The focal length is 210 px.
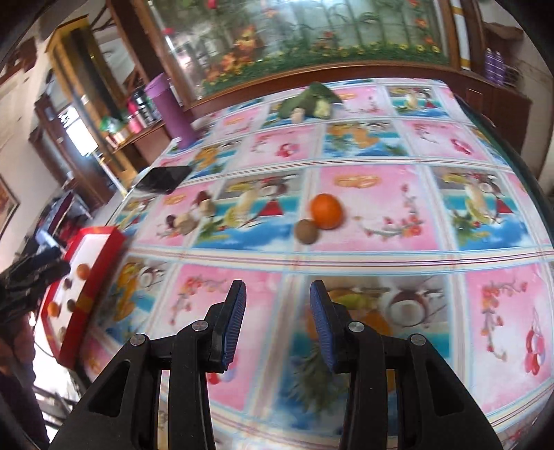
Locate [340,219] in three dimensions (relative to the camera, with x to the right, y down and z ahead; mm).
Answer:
(59, -11, 187)

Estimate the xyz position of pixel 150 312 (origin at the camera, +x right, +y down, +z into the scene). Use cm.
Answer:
(-14.4, 9.3, 20.1)

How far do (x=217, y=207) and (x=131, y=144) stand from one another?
2.165 m

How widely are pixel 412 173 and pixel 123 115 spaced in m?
2.343

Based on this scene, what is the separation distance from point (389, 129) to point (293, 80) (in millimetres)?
983

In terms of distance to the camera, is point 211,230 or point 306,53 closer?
point 211,230

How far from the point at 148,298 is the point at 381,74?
51.68 inches

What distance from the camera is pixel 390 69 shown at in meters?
0.758

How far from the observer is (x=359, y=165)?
9.73 inches

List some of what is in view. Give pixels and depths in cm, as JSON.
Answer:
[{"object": "orange", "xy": [325, 211], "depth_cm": 18.4}, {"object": "brown kiwi", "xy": [306, 231], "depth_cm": 18.8}]

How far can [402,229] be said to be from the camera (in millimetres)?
175

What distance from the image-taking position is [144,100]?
4.317 feet

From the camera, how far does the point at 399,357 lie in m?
0.060

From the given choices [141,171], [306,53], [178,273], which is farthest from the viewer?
[141,171]

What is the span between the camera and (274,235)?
219mm

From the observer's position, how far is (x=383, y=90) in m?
0.353

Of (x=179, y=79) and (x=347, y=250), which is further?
(x=179, y=79)

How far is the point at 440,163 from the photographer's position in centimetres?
20.7
